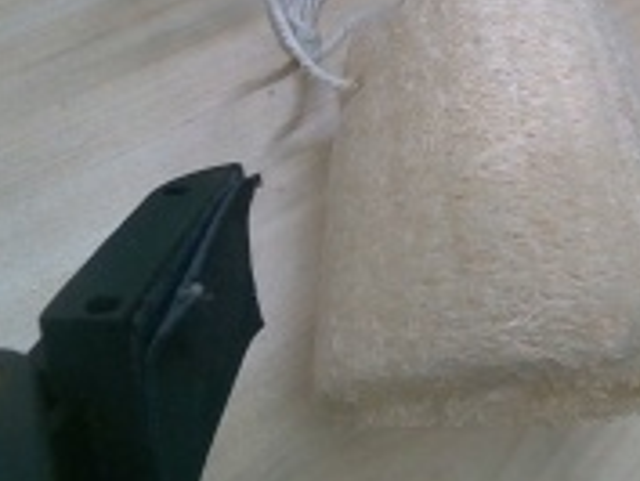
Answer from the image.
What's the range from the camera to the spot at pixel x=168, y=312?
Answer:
0.077 m.
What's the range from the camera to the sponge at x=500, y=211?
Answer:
0.116 m.
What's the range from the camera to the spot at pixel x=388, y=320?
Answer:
0.117 m.
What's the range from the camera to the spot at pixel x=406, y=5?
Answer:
0.142 m.
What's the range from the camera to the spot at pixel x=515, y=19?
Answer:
0.132 m.
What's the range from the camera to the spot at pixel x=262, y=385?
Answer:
0.160 m.
